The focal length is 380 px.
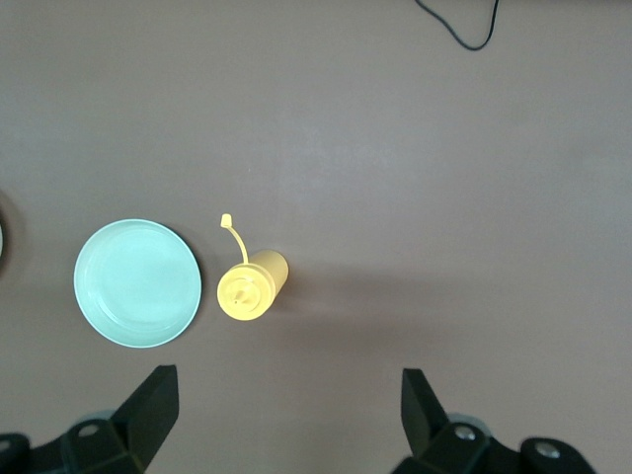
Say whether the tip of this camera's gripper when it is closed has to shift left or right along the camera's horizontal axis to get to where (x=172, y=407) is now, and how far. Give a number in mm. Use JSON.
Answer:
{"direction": "left", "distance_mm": 46}

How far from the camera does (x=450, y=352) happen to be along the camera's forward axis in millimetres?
585

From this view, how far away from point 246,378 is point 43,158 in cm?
47.1

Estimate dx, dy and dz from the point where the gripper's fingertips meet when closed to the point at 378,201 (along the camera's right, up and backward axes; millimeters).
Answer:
(101, 115, -408)

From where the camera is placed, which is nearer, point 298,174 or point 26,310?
point 298,174

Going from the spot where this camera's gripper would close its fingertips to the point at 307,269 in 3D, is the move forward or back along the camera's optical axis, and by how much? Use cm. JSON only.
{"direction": "forward", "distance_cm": 42.3}

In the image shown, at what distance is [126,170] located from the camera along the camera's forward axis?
1.930ft

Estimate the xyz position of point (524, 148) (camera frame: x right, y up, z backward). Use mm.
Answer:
(302, 132, -556)

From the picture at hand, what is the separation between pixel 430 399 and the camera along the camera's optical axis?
0.123 metres

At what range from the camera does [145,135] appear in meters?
0.582

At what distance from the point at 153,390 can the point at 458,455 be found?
97mm

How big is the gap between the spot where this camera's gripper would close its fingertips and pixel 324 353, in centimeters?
44.8

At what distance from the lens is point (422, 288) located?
0.579 m

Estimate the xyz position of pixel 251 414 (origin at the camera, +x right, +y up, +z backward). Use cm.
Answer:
(-10.8, -28.2, -61.1)

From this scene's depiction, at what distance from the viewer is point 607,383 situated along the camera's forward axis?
1.891 ft

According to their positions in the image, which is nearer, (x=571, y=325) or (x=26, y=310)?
(x=571, y=325)

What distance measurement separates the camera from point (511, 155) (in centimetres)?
55.7

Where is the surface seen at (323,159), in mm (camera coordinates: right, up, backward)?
(7, 118, -571)

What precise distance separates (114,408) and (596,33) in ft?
3.057

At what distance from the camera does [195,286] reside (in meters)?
0.582

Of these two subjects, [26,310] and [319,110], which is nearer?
[319,110]

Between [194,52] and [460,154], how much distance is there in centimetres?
42.5

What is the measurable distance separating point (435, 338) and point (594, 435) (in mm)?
289

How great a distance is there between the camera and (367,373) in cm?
59.5

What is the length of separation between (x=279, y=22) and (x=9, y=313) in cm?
63.1
